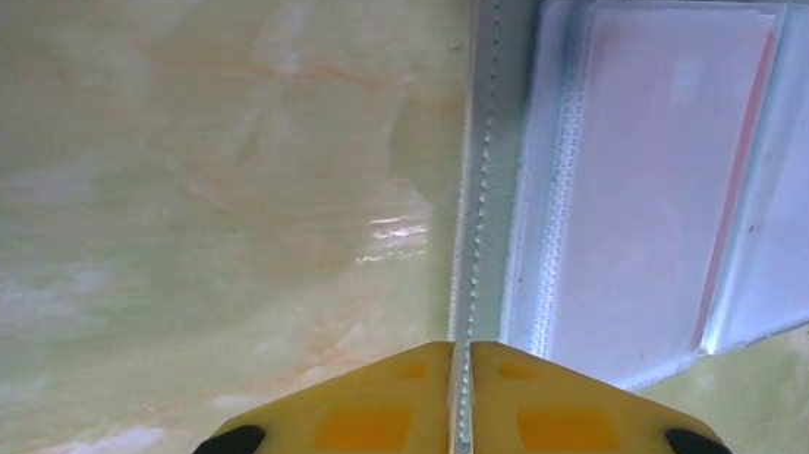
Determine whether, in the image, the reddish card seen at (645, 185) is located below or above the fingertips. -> In the image, the reddish card seen at (645, 185) is above the fingertips.
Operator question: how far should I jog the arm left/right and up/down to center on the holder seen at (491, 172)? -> 5 mm right and 17 mm up, roughly.
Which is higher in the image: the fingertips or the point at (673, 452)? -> The fingertips are higher in the image.
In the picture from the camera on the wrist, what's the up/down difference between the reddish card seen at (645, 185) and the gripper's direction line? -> Go 9 mm up.
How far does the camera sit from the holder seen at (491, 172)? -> Maybe 108 mm.
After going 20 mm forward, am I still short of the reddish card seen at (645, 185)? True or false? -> true
